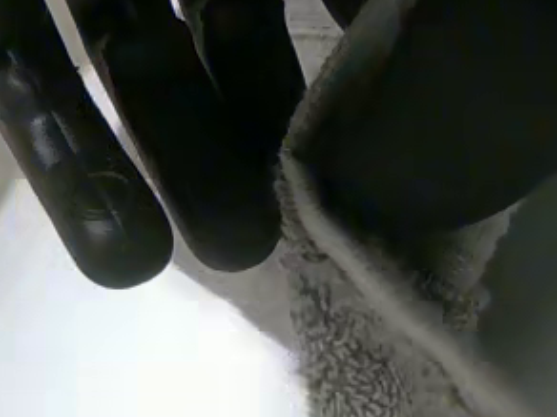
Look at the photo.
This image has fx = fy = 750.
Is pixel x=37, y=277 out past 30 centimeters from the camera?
Yes.
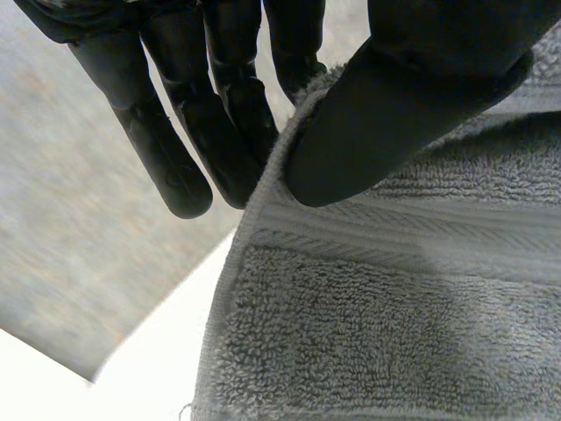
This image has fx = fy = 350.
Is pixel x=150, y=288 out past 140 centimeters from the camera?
No.
